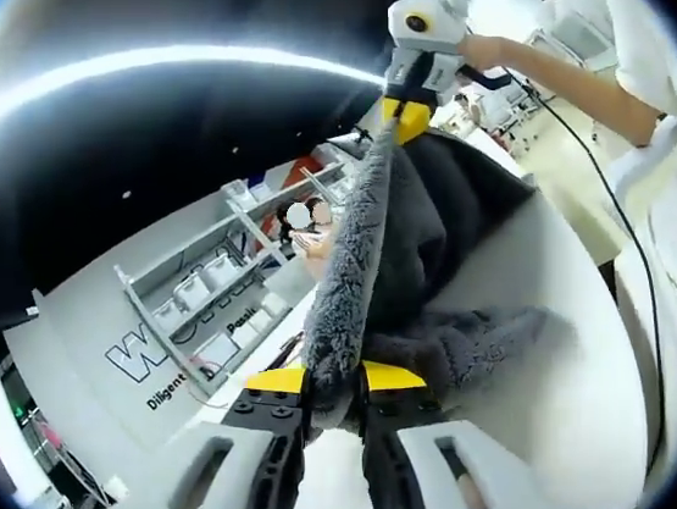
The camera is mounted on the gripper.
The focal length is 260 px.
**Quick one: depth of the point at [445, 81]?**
about 19.8 cm

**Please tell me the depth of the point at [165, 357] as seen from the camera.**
about 200.4 cm

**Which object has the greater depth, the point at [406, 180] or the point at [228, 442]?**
the point at [406, 180]

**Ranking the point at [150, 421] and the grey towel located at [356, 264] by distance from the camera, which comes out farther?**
the point at [150, 421]

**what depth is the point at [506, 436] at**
about 8.8 cm

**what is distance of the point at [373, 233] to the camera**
about 14.2 cm

